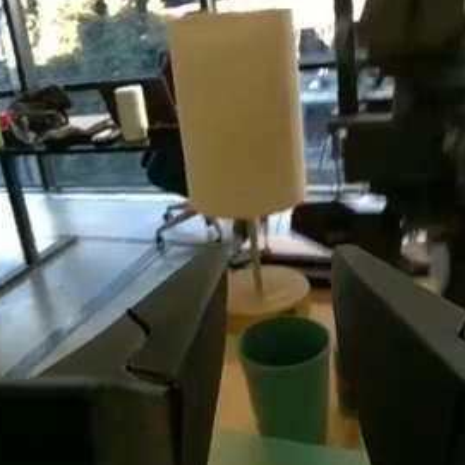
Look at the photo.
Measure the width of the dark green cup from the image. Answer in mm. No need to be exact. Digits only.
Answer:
71
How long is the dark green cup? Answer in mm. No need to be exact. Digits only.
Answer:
107
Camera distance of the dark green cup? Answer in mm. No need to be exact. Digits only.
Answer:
537
